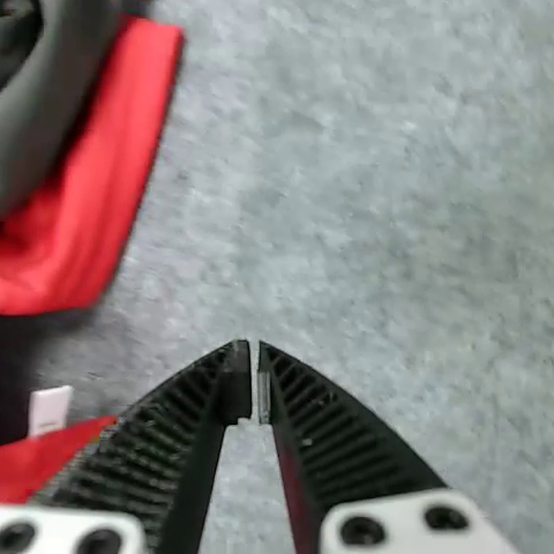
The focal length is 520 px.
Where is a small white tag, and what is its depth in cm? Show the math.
Position in the image: (49, 404)
Opposite edges: (29, 410), (67, 412)
Apparent span = sqrt((67 - 29)**2 + (412 - 410)**2) = 38 px
Actual span ~ 1.2 cm
Distance = focal length * actual span / apparent span = 520 * 1.2 / 38 = 16.4 cm
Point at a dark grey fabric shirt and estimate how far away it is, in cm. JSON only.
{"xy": [5, 68], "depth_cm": 16.1}
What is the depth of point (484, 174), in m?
0.183
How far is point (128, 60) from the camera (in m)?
0.174
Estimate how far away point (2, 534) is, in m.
0.072
